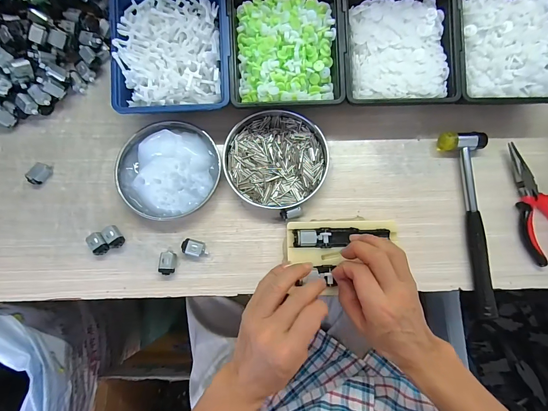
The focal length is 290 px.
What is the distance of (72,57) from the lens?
42.4 cm

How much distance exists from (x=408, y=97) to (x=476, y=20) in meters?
0.130

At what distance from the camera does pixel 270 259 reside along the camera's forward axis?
0.373 metres

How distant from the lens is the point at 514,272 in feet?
1.221

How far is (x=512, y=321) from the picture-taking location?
21.39 inches

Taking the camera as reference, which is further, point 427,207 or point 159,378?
point 159,378

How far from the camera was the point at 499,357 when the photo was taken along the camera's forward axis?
0.548m

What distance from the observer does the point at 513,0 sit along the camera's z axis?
1.203 feet

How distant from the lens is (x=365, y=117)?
0.419 meters

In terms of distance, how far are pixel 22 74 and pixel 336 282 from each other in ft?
1.569

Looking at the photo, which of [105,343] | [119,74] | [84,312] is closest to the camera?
[119,74]

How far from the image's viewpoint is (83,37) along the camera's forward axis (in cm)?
40.3

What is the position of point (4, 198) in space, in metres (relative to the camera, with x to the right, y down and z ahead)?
(-0.356, -0.009, 0.384)

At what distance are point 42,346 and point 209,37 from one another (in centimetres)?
47.0

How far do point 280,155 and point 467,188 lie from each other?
25.3 centimetres

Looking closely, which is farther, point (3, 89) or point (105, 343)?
point (105, 343)

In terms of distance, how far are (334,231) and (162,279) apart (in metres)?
0.224

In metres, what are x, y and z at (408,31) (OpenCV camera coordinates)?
(0.175, -0.226, 0.369)

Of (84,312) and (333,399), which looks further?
(84,312)

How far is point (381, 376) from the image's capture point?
1.328ft

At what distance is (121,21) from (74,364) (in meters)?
0.524

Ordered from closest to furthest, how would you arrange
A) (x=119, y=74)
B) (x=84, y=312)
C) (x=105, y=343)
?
(x=119, y=74) < (x=84, y=312) < (x=105, y=343)

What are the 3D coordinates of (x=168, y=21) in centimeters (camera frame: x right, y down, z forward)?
(-13.3, -23.2, 36.0)
